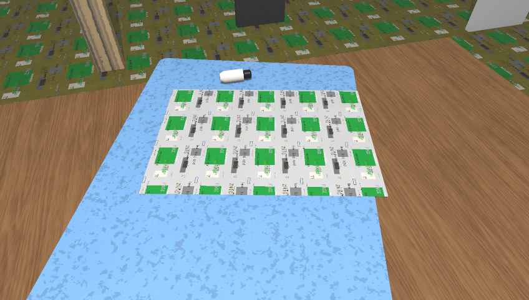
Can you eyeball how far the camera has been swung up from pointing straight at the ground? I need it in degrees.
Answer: 44
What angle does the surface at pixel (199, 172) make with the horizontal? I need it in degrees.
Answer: 0
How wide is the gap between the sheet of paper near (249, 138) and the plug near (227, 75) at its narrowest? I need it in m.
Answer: 0.014
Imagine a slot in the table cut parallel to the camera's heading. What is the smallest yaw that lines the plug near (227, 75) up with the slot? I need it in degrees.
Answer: 78
